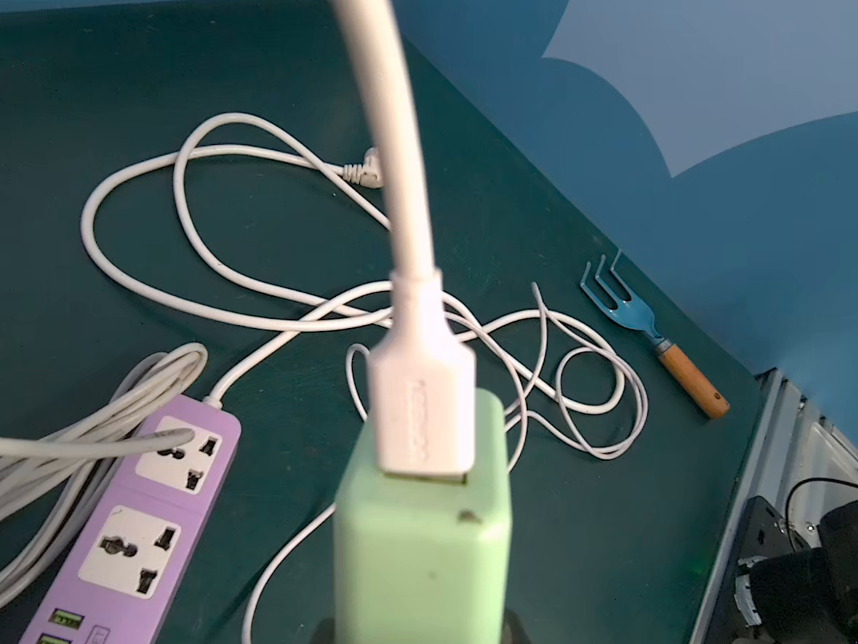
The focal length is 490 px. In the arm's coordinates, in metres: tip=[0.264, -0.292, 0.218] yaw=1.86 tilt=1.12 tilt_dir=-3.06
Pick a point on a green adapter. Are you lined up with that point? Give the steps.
Green adapter: at (422, 534)
Going straight down, the gripper lands at: (410, 624)
Gap right in the image: about -0.013 m, after correcting for the viewing angle (in raw pixels, the point is right of the landing spot)
Gap up in the image: about 0.005 m
Image right, in the arm's axes = (cos(yaw), sin(yaw)) = (cos(1.86), sin(1.86)) = (-0.285, 0.958)
Image up, in the arm's axes = (-sin(yaw), cos(yaw)) = (-0.958, -0.285)
Move = gap right * image right + gap up * image up = -0.013 * (-0.285, 0.958) + 0.005 * (-0.958, -0.285) = (-0.001, -0.014) m
Target = tip + move = (0.264, -0.292) + (-0.001, -0.014) = (0.263, -0.306) m
Distance to move = sqrt((-0.001)^2 + (-0.014)^2) = 0.014 m
Lined up (within 0.02 m)? 0.014 < 0.02, so yes
